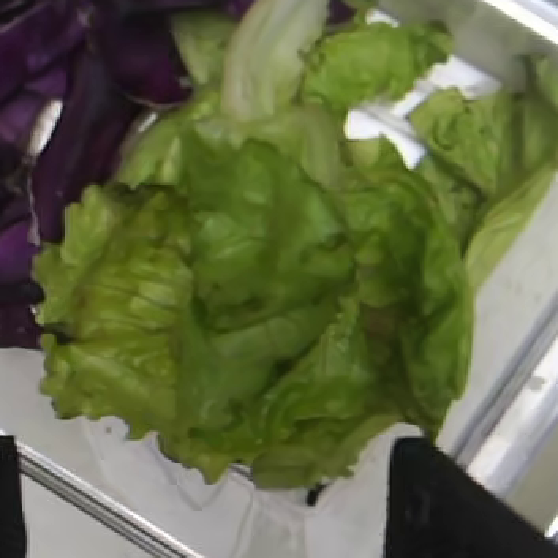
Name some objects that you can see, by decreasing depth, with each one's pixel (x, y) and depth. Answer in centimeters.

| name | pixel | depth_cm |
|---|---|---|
| green lettuce | [119, 283] | 18.9 |
| green lettuce | [460, 203] | 18.8 |
| green lettuce | [373, 157] | 18.6 |
| green lettuce | [201, 38] | 18.4 |
| green lettuce | [350, 68] | 18.1 |
| green lettuce | [154, 155] | 18.1 |
| green lettuce | [337, 384] | 17.6 |
| green lettuce | [321, 451] | 17.5 |
| green lettuce | [414, 293] | 17.2 |
| green lettuce | [222, 372] | 17.2 |
| green lettuce | [307, 135] | 16.5 |
| green lettuce | [267, 241] | 16.2 |

